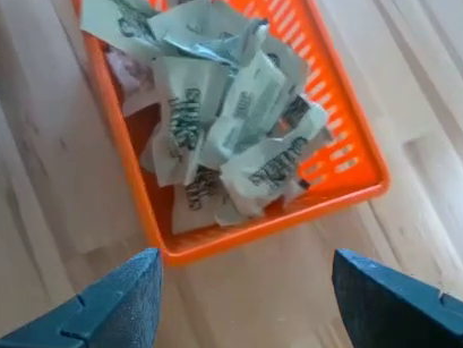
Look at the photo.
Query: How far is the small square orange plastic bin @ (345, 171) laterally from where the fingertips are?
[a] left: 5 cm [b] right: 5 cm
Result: b
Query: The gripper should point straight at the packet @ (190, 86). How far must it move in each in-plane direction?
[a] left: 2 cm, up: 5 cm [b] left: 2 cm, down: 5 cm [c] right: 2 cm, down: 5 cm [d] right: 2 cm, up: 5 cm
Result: a
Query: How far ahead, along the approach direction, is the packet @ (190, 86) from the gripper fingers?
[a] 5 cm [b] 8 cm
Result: b
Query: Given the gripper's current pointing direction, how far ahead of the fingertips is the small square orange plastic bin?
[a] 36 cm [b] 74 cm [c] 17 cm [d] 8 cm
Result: d
